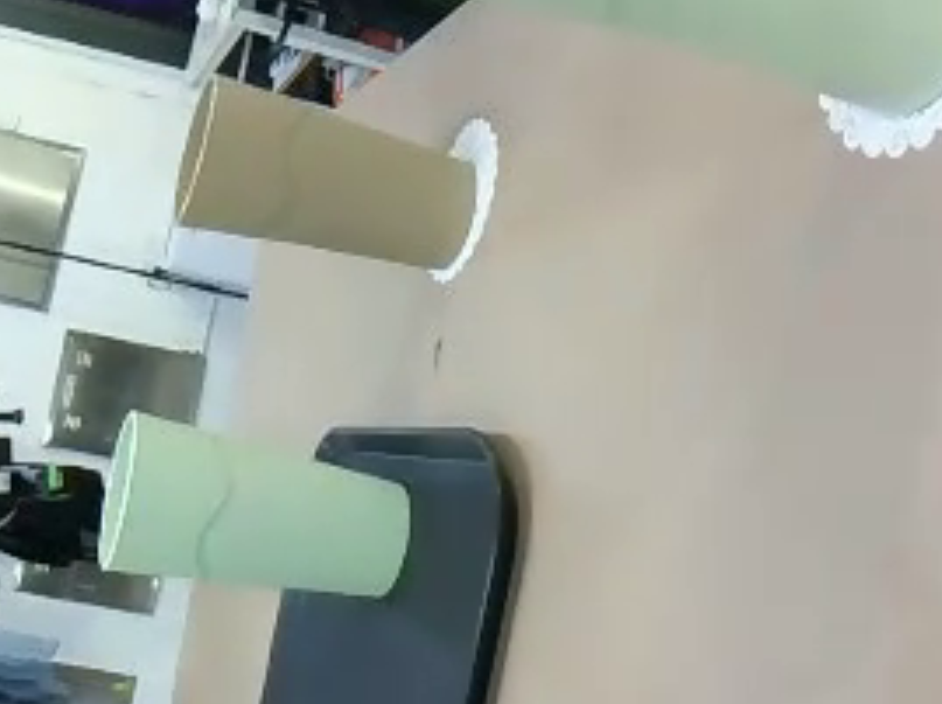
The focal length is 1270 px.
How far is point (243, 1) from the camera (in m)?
3.16
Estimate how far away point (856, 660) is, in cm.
33.0
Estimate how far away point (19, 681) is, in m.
4.27
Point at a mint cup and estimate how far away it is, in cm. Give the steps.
Pixel: (201, 506)
Endpoints: (111, 488), (402, 547)
Apparent span = √((402 - 111)² + (547 - 488)²) = 297 px
True span ≈ 16.1 cm
Distance from the camera = focal length · true span / apparent span = 1270 · 16.1 / 297 = 68.8 cm
